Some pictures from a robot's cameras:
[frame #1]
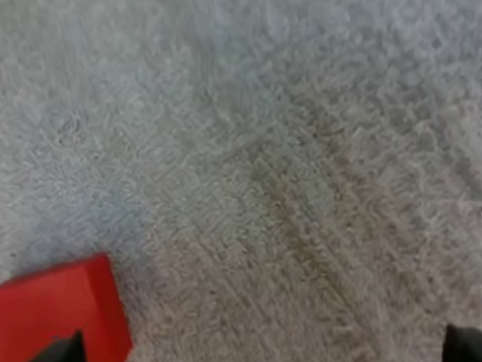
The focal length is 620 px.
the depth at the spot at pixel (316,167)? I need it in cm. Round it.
About 25 centimeters.
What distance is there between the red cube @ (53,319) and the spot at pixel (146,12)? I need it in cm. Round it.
Estimated: 12 centimeters.
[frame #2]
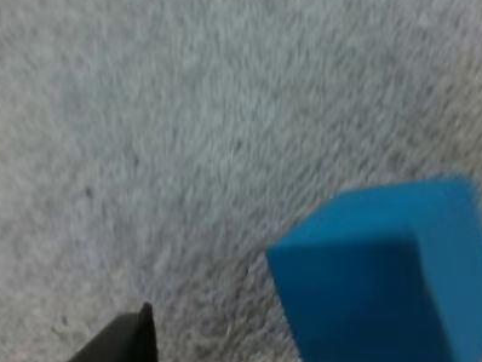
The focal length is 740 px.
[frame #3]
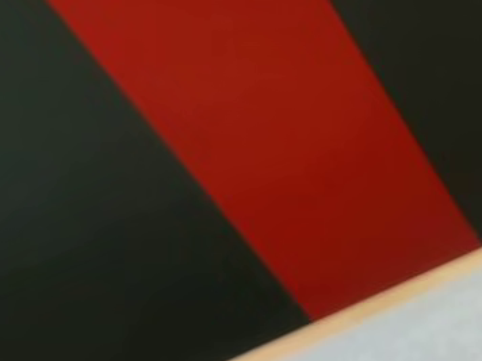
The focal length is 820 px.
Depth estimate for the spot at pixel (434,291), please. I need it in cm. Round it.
About 86 centimeters from the camera.
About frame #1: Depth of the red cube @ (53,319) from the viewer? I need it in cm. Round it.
The depth is 20 centimeters.
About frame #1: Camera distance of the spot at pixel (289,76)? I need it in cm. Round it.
Somewhere near 25 centimeters.
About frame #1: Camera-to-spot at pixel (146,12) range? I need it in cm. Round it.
24 centimeters from the camera.
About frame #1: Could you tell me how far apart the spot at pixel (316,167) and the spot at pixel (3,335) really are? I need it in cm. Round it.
My estimate is 13 centimeters.
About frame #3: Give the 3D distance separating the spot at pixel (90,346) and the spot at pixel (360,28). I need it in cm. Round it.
Approximately 55 centimeters.
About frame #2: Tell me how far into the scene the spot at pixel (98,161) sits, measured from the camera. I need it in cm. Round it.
It's about 22 centimeters away.
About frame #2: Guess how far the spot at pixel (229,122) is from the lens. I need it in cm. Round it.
That's 22 centimeters.
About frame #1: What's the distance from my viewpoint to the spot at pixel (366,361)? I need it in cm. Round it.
25 centimeters.
